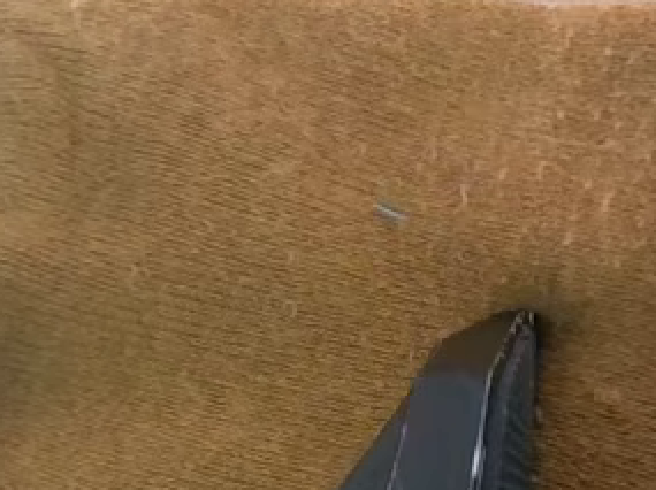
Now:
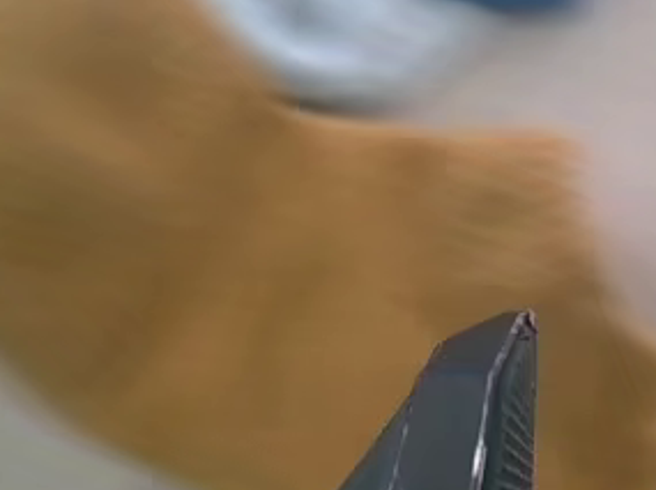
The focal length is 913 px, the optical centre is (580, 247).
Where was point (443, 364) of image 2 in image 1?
on the gripper
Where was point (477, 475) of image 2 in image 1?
on the gripper
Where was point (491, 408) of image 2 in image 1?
on the gripper
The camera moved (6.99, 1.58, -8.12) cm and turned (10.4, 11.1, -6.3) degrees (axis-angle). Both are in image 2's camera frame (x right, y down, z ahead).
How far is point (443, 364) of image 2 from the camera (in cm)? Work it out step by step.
Match in image 1: it moves with the camera, so can't triangulate
Estimated depth ~ 8.0 cm
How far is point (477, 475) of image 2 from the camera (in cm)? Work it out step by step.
Match in image 1: it moves with the camera, so can't triangulate
Estimated depth ~ 6.7 cm
